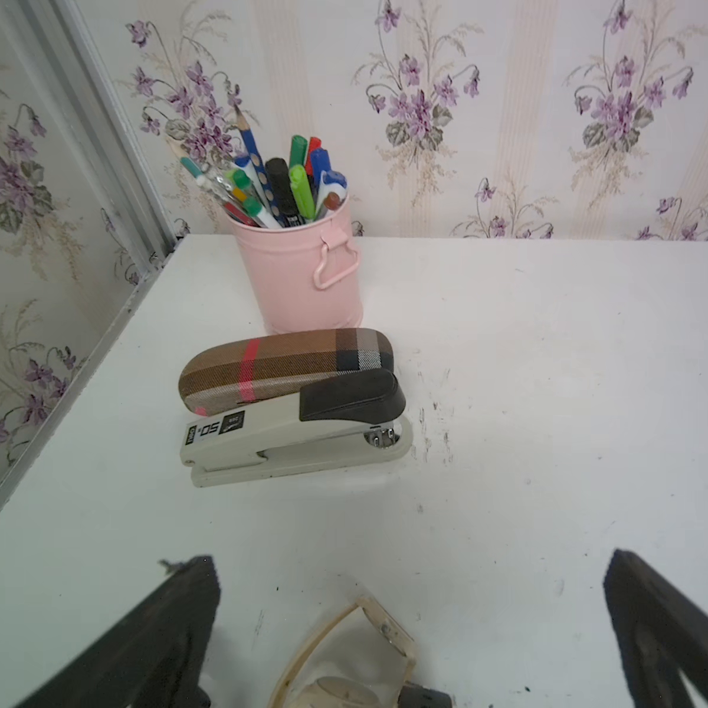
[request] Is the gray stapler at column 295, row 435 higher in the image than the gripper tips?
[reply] Yes
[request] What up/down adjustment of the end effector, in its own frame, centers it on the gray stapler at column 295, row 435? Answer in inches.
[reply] down 2.9
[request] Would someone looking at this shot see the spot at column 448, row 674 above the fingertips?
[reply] No
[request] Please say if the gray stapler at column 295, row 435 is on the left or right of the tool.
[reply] left
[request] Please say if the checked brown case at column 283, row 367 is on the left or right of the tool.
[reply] left
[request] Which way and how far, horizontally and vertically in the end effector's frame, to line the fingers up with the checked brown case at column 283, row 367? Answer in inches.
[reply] left 3.7, down 2.0
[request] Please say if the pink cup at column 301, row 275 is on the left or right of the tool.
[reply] left
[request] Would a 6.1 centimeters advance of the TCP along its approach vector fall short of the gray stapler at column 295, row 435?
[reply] Yes
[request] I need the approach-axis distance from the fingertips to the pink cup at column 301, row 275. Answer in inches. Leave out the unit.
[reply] 8.7
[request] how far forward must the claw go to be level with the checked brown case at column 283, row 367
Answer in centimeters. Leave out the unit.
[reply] 18.5
